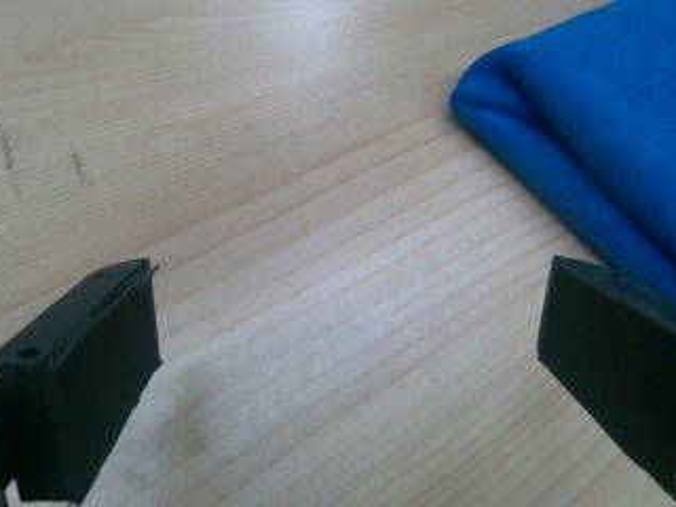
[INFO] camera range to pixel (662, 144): 6 in
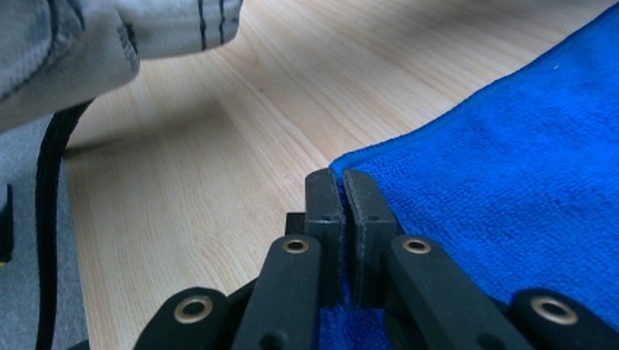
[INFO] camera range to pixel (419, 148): 5 in
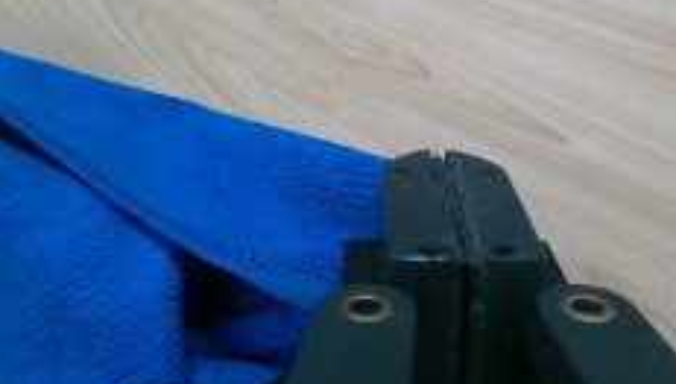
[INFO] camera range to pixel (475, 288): 3 in
